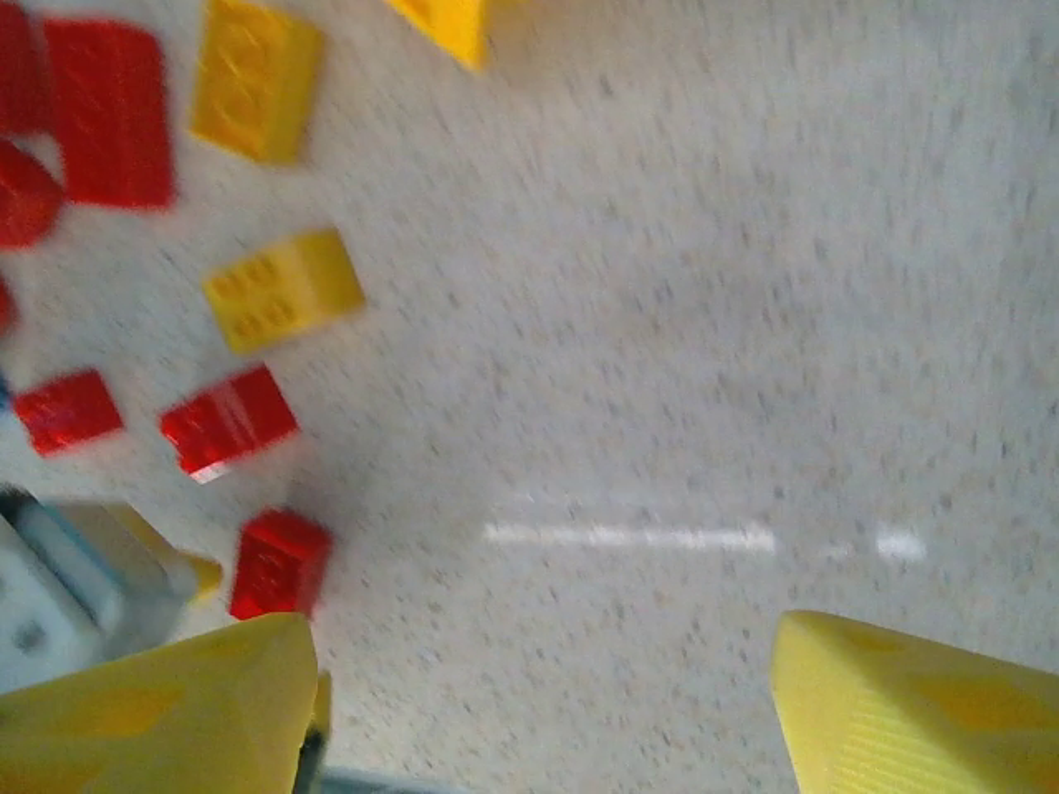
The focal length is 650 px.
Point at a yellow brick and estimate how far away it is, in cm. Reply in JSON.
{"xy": [258, 62], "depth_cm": 20.8}
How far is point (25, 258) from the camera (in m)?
0.289
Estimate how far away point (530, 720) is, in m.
0.279
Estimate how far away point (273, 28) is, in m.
0.204
